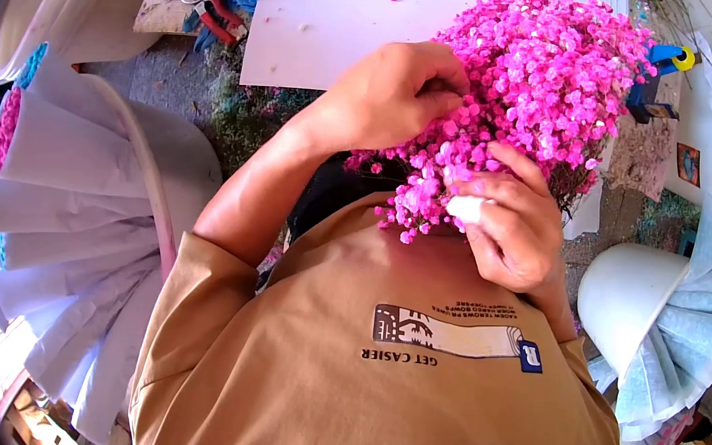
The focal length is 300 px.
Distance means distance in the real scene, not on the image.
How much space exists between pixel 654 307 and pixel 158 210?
149.0 centimetres

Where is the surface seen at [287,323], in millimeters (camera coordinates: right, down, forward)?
(-50, 72, 199)

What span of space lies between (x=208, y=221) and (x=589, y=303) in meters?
1.540

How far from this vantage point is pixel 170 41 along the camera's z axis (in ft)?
2.943

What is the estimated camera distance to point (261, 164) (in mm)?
224

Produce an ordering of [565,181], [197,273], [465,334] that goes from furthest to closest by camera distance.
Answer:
1. [565,181]
2. [197,273]
3. [465,334]

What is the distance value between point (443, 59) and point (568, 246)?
1.383 meters

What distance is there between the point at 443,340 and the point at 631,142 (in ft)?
1.966

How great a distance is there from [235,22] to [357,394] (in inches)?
18.73

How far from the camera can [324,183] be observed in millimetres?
377

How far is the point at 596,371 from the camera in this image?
4.830ft

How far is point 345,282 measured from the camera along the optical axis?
0.229 m

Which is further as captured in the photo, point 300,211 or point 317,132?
point 300,211

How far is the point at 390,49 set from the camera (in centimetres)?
17.7

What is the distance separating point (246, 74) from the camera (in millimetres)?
356

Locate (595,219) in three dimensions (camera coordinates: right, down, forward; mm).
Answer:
(1169, 1, 1104)

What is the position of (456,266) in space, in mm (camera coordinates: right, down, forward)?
(94, 43, 267)

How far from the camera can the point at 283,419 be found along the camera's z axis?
0.138 m

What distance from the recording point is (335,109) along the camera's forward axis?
194 mm

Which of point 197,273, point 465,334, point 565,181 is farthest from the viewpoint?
point 565,181

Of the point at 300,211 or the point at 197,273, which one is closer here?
the point at 197,273

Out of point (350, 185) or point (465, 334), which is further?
point (350, 185)

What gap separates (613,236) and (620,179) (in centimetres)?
116.2
